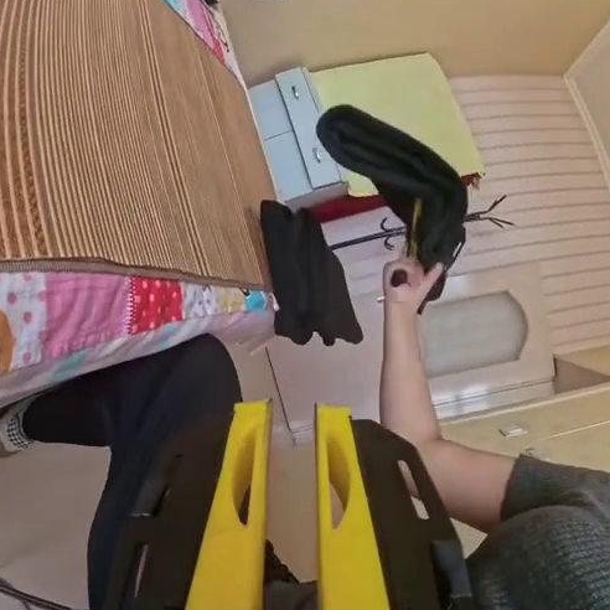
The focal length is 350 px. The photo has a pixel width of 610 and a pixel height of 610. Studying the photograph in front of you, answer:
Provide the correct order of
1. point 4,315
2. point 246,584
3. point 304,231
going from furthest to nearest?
1. point 304,231
2. point 4,315
3. point 246,584

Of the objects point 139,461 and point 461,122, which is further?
point 461,122

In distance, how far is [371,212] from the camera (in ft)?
7.153

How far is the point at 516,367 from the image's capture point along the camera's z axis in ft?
6.720

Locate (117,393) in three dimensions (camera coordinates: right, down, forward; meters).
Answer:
(-0.250, 0.104, 0.414)

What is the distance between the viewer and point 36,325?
0.734 feet

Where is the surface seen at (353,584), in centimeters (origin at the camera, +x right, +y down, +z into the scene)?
(1.0, 5.4, 5.4)

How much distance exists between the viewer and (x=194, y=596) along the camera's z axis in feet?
0.161

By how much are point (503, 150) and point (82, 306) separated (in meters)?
2.709

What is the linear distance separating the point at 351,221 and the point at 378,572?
2273 millimetres

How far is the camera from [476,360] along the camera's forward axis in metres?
2.087

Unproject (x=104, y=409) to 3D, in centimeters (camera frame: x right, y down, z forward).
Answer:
(-27.4, 12.7, 41.4)

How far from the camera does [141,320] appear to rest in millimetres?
370

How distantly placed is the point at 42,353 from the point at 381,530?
28.3 centimetres

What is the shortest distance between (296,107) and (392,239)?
3.137ft

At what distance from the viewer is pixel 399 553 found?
6.0 centimetres

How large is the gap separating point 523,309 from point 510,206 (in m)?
0.695

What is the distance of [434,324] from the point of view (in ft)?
7.024

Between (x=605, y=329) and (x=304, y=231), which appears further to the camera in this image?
(x=605, y=329)

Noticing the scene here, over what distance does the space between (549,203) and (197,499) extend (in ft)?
9.199

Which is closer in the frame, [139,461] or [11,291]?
[11,291]

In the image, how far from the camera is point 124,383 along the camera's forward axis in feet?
1.373

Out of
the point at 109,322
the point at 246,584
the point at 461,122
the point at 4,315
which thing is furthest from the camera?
the point at 461,122
